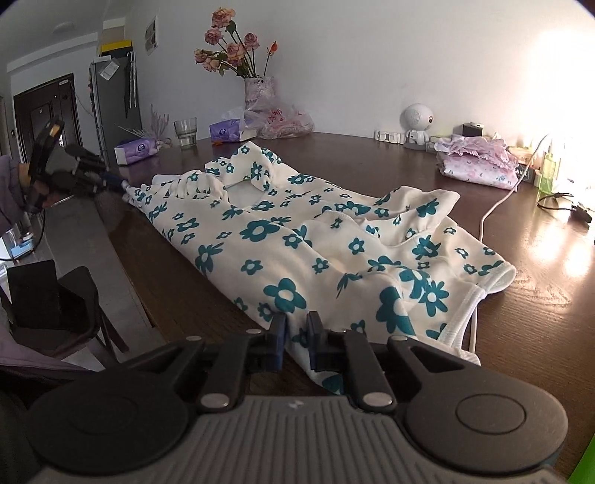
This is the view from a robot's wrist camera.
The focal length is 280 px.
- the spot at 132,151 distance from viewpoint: 79.6 cm
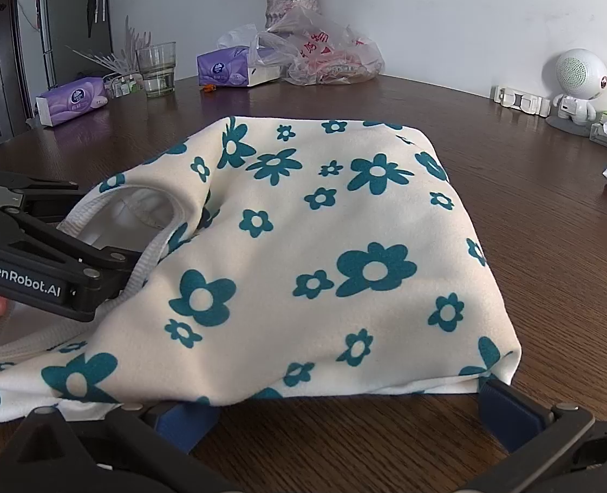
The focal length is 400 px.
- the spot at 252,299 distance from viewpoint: 14.4 cm
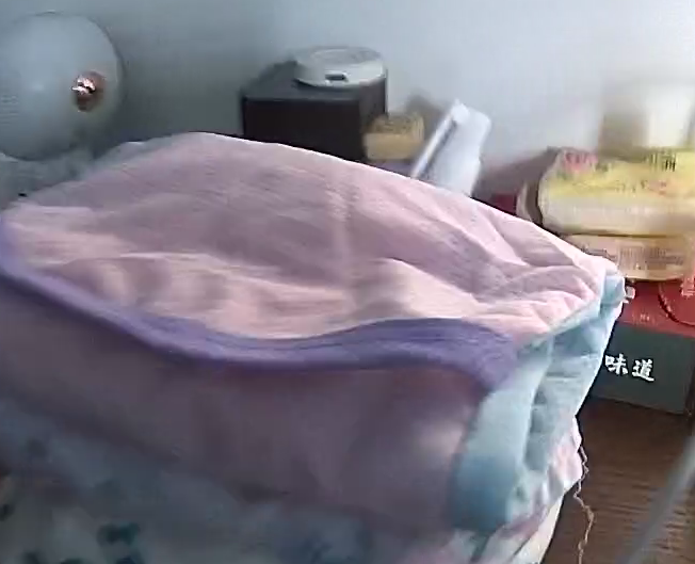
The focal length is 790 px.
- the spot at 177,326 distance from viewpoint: 16.2 cm
